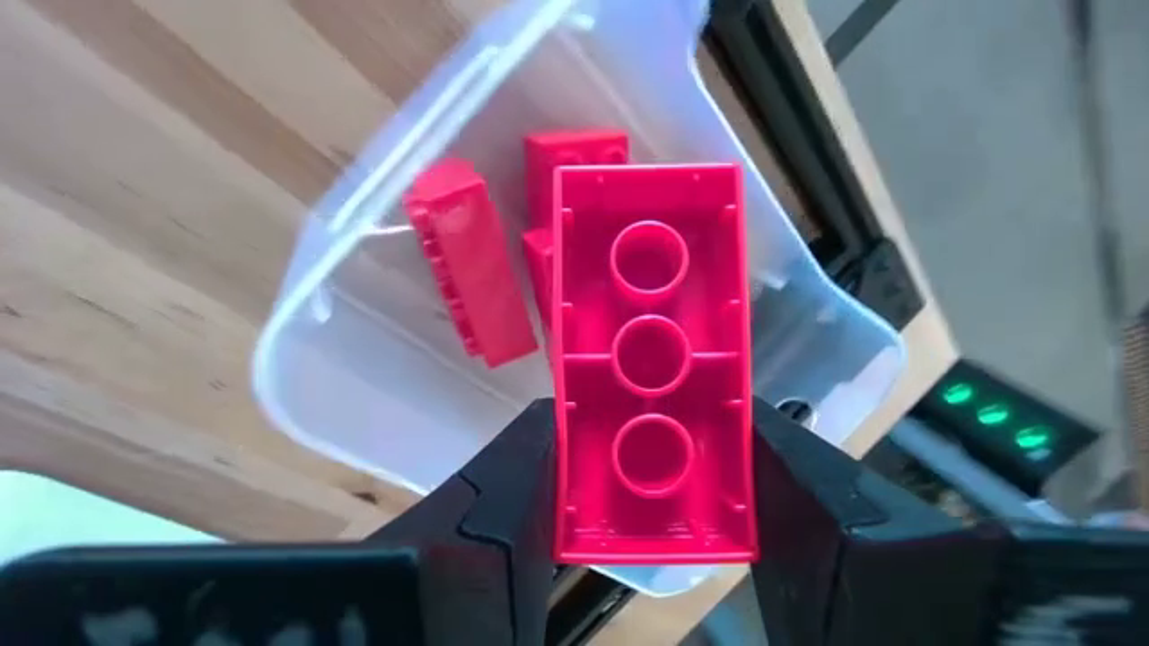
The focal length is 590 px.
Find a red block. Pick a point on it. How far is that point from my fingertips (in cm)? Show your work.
Where the fingertips would meet: at (644, 425), depth ≈ 10.9 cm
Red block: at (652, 298), depth ≈ 9.7 cm
Forward = object depth - fingertip depth = 9.7 - 10.9 = -1.2 cm
Right of the fingertips ≈ 0.0 cm
Down from the fingertips ≈ -2.3 cm
Total distance = √(forward² + right² + down²) = √((-1.2)² + 0.0² + (-2.3)²) = 2.6 cm
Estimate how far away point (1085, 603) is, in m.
0.037
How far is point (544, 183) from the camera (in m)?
0.197
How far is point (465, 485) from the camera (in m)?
0.072
